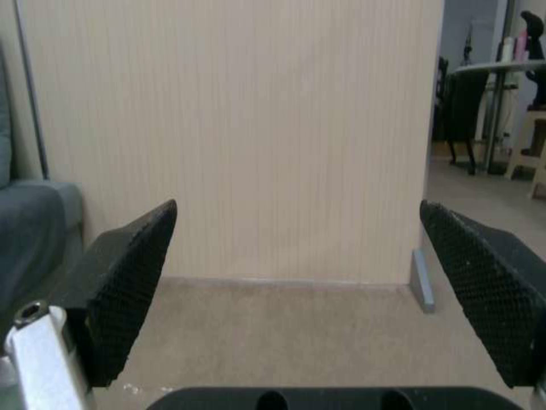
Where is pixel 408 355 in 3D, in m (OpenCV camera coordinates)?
(0.373, 0.310, 0.763)

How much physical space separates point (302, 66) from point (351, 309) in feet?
2.039

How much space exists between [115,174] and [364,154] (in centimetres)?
88.3

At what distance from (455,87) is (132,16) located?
3.018m

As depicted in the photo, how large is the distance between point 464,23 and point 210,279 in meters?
4.233

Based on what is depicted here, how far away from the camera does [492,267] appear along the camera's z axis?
3.27 inches

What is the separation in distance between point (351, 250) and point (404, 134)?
1.156 feet

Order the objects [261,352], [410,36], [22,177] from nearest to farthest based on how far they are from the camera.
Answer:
1. [261,352]
2. [410,36]
3. [22,177]

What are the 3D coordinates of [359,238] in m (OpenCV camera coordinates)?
(0.308, 0.089, 1.003)

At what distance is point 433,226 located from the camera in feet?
0.373

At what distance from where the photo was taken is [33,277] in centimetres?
79.7

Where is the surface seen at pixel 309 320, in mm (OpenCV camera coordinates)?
(112, 272, 872)

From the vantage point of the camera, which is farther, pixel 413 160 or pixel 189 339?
pixel 413 160

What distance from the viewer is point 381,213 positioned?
982 mm

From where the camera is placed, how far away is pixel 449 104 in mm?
2932

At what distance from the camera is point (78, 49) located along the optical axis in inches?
35.90

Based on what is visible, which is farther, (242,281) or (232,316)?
(242,281)

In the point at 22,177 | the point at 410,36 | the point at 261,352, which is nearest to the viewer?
the point at 261,352

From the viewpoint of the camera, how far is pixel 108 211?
3.349 ft

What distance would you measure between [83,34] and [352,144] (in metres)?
0.933

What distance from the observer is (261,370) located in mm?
705

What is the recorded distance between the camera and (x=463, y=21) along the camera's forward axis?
3590mm
